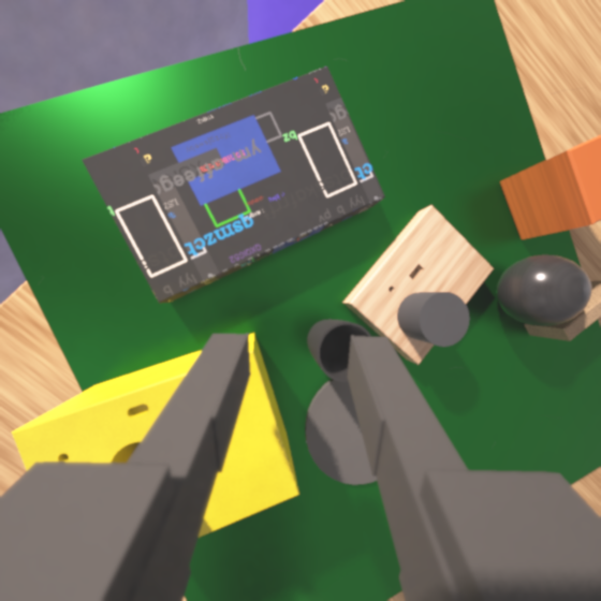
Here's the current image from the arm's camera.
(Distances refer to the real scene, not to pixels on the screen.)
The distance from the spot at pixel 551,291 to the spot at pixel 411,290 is 3 in.
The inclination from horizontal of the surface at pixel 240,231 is 0 deg.
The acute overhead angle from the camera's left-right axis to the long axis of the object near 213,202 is 26 deg.
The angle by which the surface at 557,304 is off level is 36 deg.
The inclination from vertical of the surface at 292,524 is 90 deg.
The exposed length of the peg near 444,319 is 1 in.
